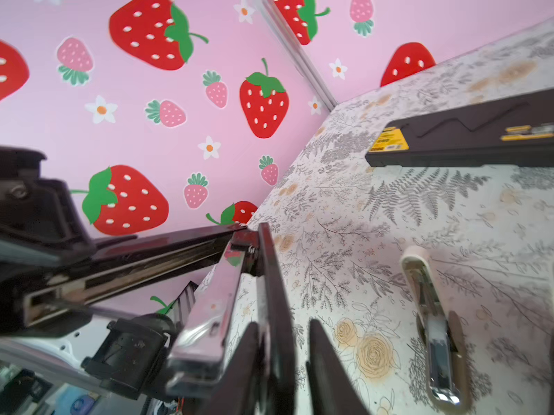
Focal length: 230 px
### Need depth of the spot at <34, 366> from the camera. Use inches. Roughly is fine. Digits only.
22

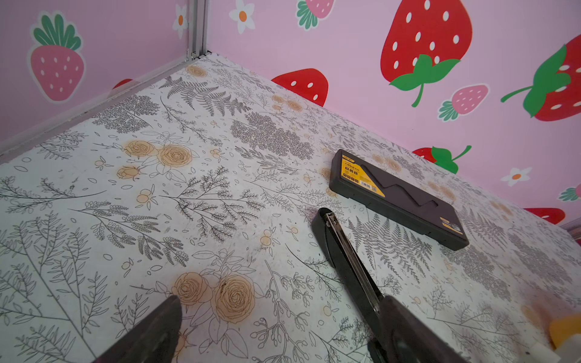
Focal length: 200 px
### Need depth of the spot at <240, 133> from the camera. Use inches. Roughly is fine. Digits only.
13

